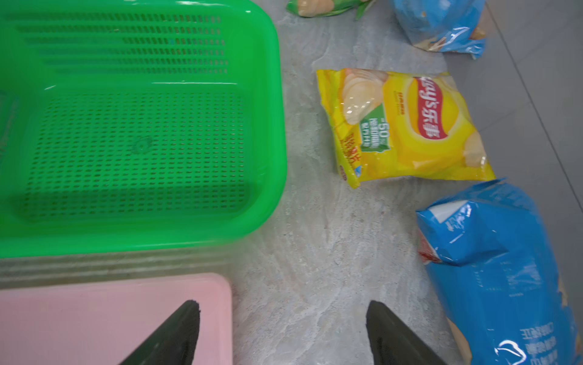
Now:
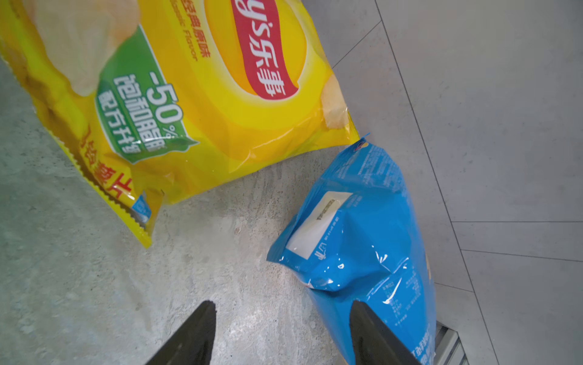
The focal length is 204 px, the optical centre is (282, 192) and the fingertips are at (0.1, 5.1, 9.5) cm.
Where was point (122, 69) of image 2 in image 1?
[373, 115]
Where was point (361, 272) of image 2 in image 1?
[481, 249]
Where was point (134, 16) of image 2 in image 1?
[381, 98]
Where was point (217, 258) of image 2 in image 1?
[368, 223]
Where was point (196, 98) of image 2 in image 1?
[394, 130]
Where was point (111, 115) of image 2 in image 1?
[365, 130]
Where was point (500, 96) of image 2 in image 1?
out of view
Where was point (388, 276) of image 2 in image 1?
[506, 253]
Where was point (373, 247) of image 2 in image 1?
[495, 232]
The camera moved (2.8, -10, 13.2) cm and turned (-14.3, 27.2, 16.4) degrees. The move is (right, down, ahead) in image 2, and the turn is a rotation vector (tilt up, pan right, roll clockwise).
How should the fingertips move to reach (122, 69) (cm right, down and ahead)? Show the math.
Same point in image 1: (373, 115)
Lens distortion: small
Without the rotation = (373, 115) rotated by (14.3, -27.2, -16.4) degrees = (242, 46)
Shift in x = 242 - 122 = 120 px
Pixels from centre = 242 - 282 = -40 px
Depth = (focal length · move right - pixels from centre · move ahead) / shift = (204 · 2.8 - (-40) · 13.2) / 120 = (571.2 - (-528)) / 120 = 1099.2 / 120 = 9.2 cm
Right of the camera ≈ -7.2 cm
Down from the camera ≈ -5.2 cm
Offset = (right, down, depth) - fingertips = (-7.2, -5.2, 9.2) - (0.1, 5.1, 9.5) = (-7.3, -10.3, -0.3) cm
Is that point where the fingertips would close? no
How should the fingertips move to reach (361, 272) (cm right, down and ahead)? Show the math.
Same point in image 1: (481, 249)
Lens distortion: small
Without the rotation = (481, 249) rotated by (14.3, -27.2, -16.4) degrees = (344, 158)
Shift in y = 158 - 272 = -114 px
Pixels from centre = 158 - 192 = -34 px
Depth = (focal length · move down - pixels from centre · move ahead) / shift = (204 · (-10) - (-34) · 13.2) / (-114) = (-2040 - (-448.8)) / (-114) = -1591.2 / (-114) = 14.0 cm
Right of the camera ≈ 5.3 cm
Down from the camera ≈ 5.1 cm
Offset = (right, down, depth) - fingertips = (5.3, 5.1, 14.0) - (0.1, 5.1, 9.5) = (5.2, 0.0, 4.5) cm
Is that point where the fingertips would close? no
